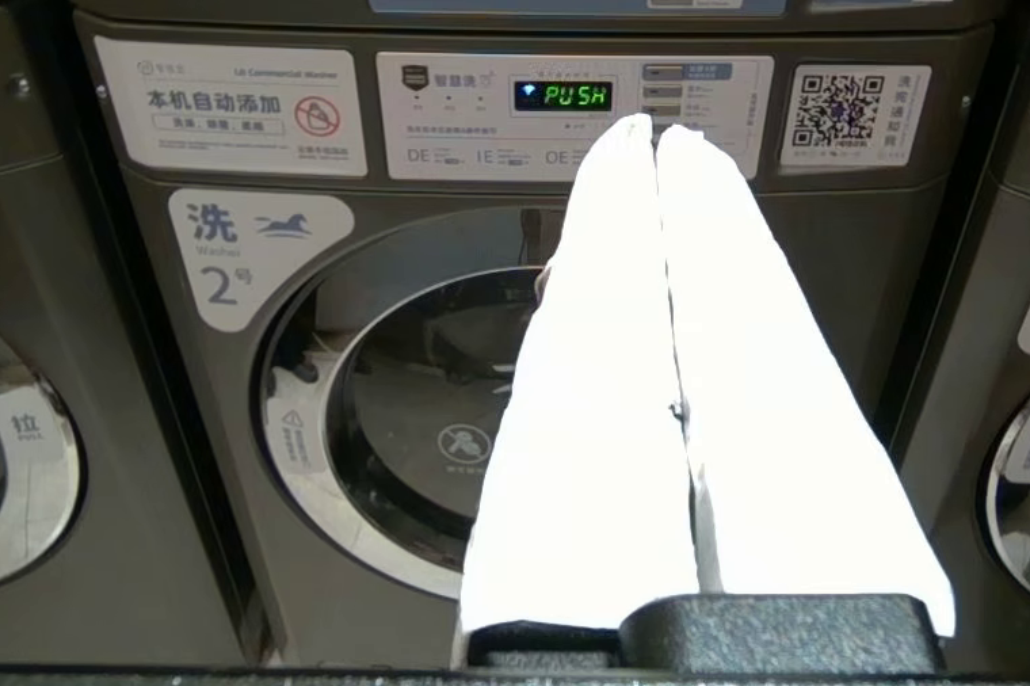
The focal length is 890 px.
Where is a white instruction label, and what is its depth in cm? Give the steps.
Pixel: (231, 110)
Endpoints: (112, 101), (361, 114)
Size in pixels = sqrt((361 - 112)^2 + (114 - 101)^2) = 249 px
Real size ≈ 18.6 cm
Depth = focal length * real size / size in pixels = 890 * 18.6 / 249 = 66.5 cm
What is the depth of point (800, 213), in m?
0.718
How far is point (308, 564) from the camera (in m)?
0.980
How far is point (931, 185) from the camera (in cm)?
72.0
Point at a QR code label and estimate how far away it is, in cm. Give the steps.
Pixel: (851, 99)
Endpoints: (789, 114), (917, 117)
Size in pixels = sqrt((917 - 789)^2 + (117 - 114)^2) = 128 px
Real size ≈ 10.0 cm
Depth = focal length * real size / size in pixels = 890 * 10.0 / 128 = 69.5 cm
